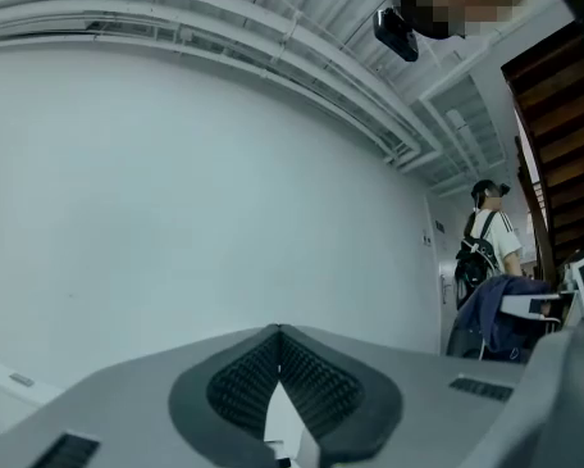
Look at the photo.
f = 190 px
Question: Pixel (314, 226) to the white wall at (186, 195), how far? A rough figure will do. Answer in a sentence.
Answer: My estimate is 674 mm.

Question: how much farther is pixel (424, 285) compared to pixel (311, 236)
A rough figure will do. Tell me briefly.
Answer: Something like 567 mm.

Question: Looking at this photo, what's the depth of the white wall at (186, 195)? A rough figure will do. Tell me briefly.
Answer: 749 mm, roughly.

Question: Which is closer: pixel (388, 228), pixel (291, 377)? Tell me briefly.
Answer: Pixel (291, 377), it seems.

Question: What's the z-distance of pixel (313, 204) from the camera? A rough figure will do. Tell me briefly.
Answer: 1107 mm.

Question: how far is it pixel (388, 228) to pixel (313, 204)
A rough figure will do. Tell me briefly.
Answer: Close to 759 mm.

